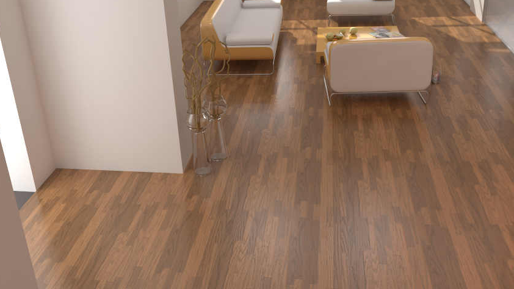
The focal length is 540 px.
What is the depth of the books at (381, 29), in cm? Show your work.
Edges: (370, 28), (388, 29)
Real span: about 22.8 cm
Span in pixels = sqrt((388 - 370)^2 + (29 - 28)^2) = 18 px
Distance = focal length * real span / span in pixels = 540 * 22.8 / 18 = 684.0 cm
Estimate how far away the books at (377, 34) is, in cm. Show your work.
Edges: (368, 33), (387, 33)
Real span: about 23.3 cm
Span in pixels = 387 - 368 = 19 px
Distance = focal length * real span / span in pixels = 540 * 23.3 / 19 = 662.2 cm
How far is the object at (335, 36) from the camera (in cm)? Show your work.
Edges: (324, 37), (343, 34)
Real span: about 24.0 cm
Span in pixels = sqrt((343 - 324)^2 + (37 - 34)^2) = 19 px
Distance = focal length * real span / span in pixels = 540 * 24.0 / 19 = 682.1 cm
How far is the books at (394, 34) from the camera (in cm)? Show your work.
Edges: (383, 33), (405, 37)
Real span: about 27.4 cm
Span in pixels = sqrt((405 - 383)^2 + (37 - 33)^2) = 22 px
Distance = focal length * real span / span in pixels = 540 * 27.4 / 22 = 672.5 cm
